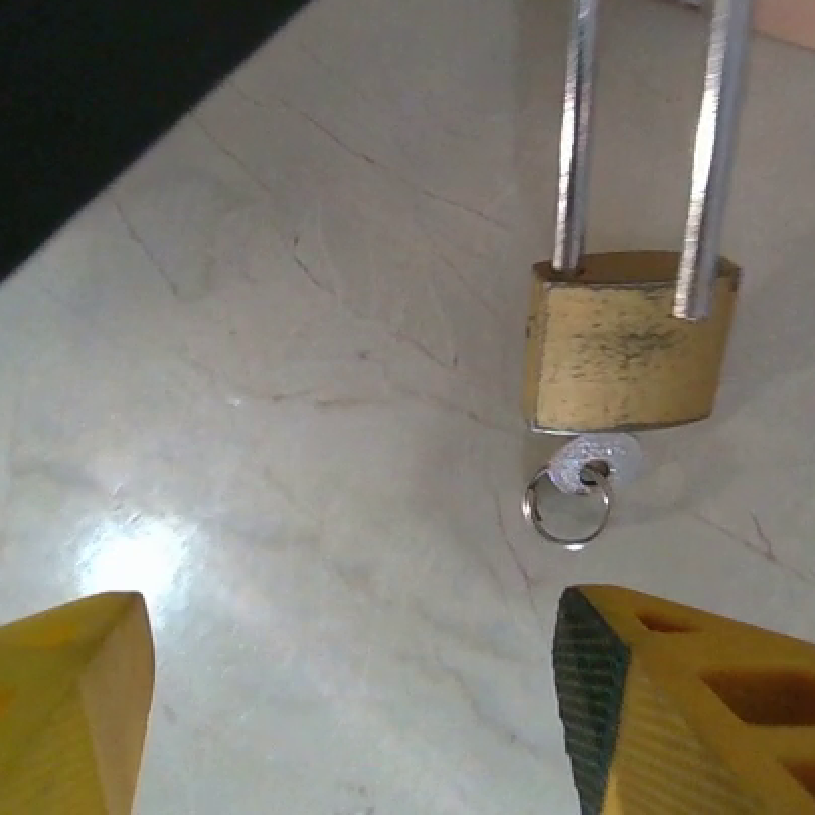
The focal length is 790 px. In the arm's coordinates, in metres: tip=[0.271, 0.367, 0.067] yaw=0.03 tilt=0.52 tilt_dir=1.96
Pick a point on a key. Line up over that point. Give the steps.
Key: at (608, 451)
Going straight down, the gripper lands at: (410, 533)
Error right in the image ≈ 0.034 m
Error up in the image ≈ 0.015 m
Image right, in the arm's axes = (cos(yaw), sin(yaw)) = (cos(0.03), sin(0.03)) = (1.000, 0.030)
Image up, in the arm's axes = (-sin(yaw), cos(yaw)) = (-0.030, 1.000)
Move = error right * image right + error up * image up = 0.034 * (1.000, 0.030) + 0.015 * (-0.030, 1.000) = (0.034, 0.016) m
Goal = tip + move = (0.271, 0.367) + (0.034, 0.016) = (0.305, 0.383) m
Length of the move = sqrt(0.034^2 + 0.016^2) = 0.038 m
Lined up before moving (within 0.02 m)? 0.038 >= 0.02, so no
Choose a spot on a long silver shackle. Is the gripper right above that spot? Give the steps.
Long silver shackle: at (653, 69)
Going straight down, the gripper lands at: (410, 533)
Error right in the image ≈ 0.043 m
Error up in the image ≈ 0.081 m
Image right, in the arm's axes = (cos(yaw), sin(yaw)) = (cos(0.03), sin(0.03)) = (1.000, 0.030)
Image up, in the arm's axes = (-sin(yaw), cos(yaw)) = (-0.030, 1.000)
Move = error right * image right + error up * image up = 0.043 * (1.000, 0.030) + 0.081 * (-0.030, 1.000) = (0.041, 0.082) m
Goal = tip + move = (0.271, 0.367) + (0.041, 0.082) = (0.312, 0.449) m
Length of the move = sqrt(0.041^2 + 0.082^2) = 0.092 m
Lined up (within 0.02 m)? 0.092 >= 0.02, so no
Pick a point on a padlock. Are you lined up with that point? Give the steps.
Padlock: at (630, 341)
Going straight down, the gripper lands at: (410, 533)
Error right in the image ≈ 0.036 m
Error up in the image ≈ 0.034 m
Image right, in the arm's axes = (cos(yaw), sin(yaw)) = (cos(0.03), sin(0.03)) = (1.000, 0.030)
Image up, in the arm's axes = (-sin(yaw), cos(yaw)) = (-0.030, 1.000)
Move = error right * image right + error up * image up = 0.036 * (1.000, 0.030) + 0.034 * (-0.030, 1.000) = (0.035, 0.035) m
Goal = tip + move = (0.271, 0.367) + (0.035, 0.035) = (0.306, 0.402) m
Length of the move = sqrt(0.035^2 + 0.035^2) = 0.049 m
Lined up (within 0.02 m)? 0.049 >= 0.02, so no
